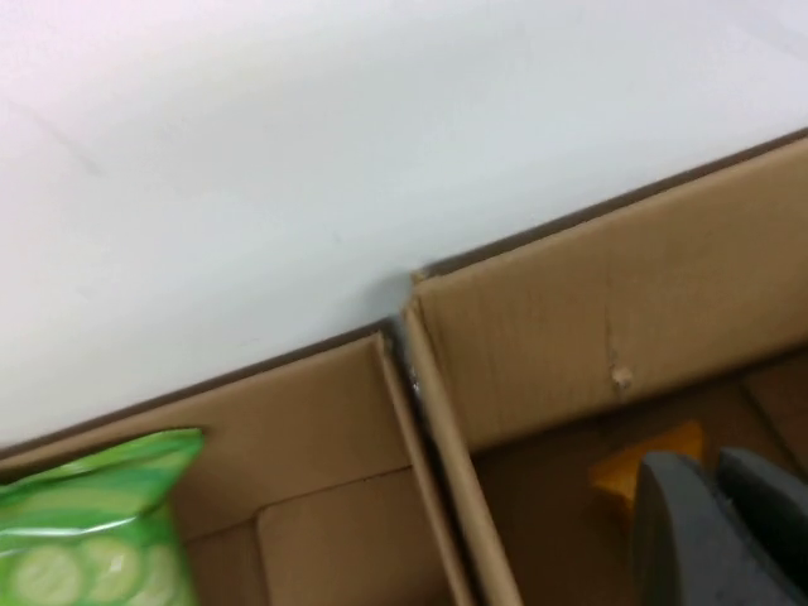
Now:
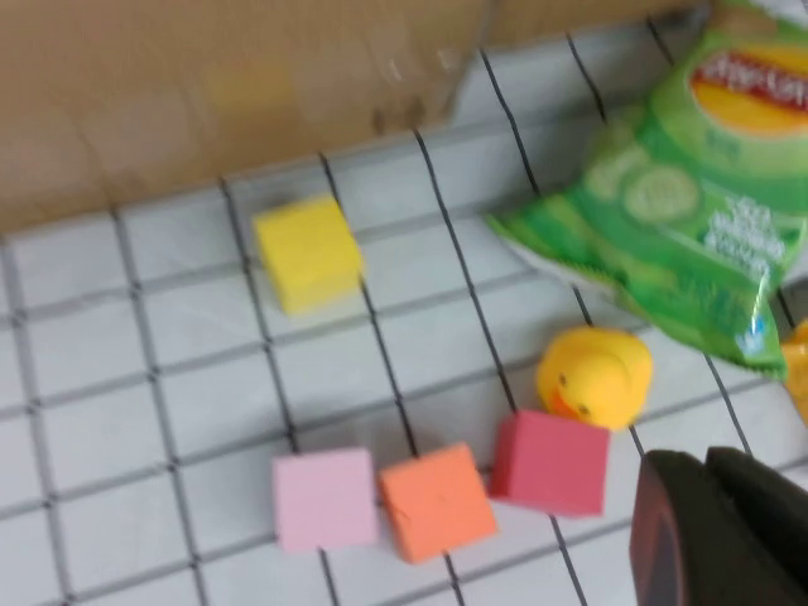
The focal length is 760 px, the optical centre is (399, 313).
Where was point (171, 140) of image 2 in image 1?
out of view
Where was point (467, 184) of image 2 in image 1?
out of view
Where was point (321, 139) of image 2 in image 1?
out of view
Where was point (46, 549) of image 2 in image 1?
out of view
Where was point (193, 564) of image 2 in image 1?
out of view
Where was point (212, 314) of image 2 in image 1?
out of view
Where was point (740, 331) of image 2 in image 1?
out of view
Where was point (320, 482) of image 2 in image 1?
out of view
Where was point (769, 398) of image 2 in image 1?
out of view
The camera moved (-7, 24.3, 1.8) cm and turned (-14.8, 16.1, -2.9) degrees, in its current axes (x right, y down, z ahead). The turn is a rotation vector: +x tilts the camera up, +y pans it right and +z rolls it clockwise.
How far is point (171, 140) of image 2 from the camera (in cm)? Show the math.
In image 1: out of view, so can't triangulate
Estimated depth ≈ 31.6 cm
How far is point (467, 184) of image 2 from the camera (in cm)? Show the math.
In image 1: out of view, so can't triangulate
Estimated depth ≈ 39.2 cm
